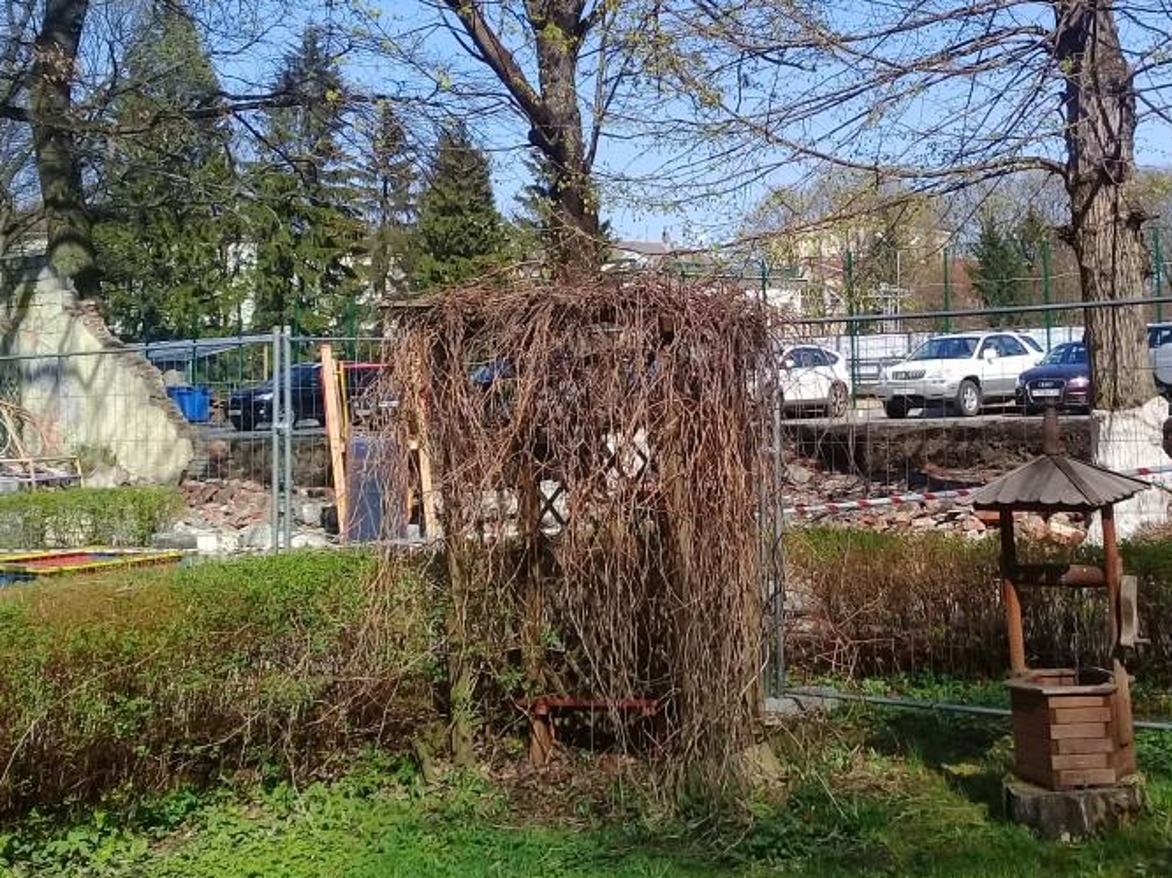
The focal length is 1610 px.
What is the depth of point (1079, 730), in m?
5.750
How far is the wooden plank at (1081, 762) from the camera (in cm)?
576.5
